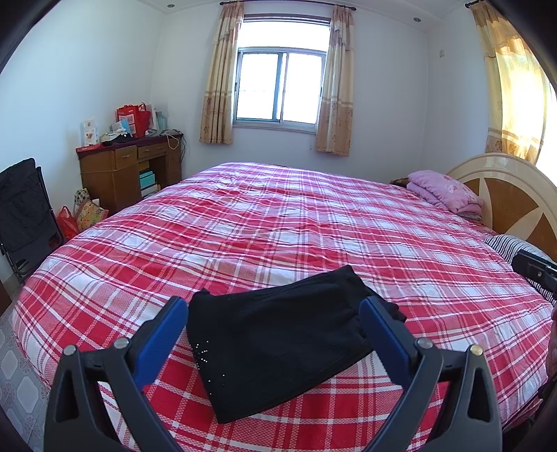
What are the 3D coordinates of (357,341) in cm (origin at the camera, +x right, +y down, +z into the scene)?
(11.2, 13.7, 23.9)

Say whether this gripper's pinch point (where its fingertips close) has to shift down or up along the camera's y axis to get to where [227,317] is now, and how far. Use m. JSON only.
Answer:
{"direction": "down", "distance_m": 0.065}

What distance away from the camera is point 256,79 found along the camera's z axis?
198.2cm

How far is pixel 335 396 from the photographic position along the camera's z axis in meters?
0.19

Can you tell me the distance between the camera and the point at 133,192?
1.61 metres

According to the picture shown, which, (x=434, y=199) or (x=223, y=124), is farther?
(x=223, y=124)

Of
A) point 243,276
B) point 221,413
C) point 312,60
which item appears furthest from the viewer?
point 312,60

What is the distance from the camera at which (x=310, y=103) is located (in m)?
2.04

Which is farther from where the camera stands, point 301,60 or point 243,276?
point 301,60

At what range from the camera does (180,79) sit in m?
1.93

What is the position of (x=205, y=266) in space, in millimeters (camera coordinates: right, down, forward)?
(-125, 54, 381)

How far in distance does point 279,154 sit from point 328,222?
185.5 centimetres

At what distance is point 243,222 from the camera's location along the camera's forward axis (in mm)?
580

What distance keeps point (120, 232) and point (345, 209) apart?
0.73 m

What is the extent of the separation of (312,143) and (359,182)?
1.07 meters

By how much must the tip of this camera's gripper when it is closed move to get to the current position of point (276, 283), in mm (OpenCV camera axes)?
(8, 47, 240)

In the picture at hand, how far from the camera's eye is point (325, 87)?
5.841 feet

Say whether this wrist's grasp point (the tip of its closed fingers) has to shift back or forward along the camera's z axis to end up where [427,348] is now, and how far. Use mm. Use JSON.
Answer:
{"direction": "back", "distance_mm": 72}

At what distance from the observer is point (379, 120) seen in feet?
6.19

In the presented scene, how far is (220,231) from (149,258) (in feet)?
0.65

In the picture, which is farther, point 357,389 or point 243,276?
point 243,276

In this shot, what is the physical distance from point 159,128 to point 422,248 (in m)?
2.80

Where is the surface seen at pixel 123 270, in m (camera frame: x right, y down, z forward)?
(-0.268, 0.060, 0.311)

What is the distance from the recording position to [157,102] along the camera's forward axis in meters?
2.07

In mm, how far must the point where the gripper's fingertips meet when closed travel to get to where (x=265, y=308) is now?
149

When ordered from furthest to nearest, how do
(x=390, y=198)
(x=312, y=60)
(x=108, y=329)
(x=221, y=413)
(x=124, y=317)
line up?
(x=312, y=60)
(x=390, y=198)
(x=124, y=317)
(x=108, y=329)
(x=221, y=413)

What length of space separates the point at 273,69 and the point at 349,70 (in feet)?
2.85
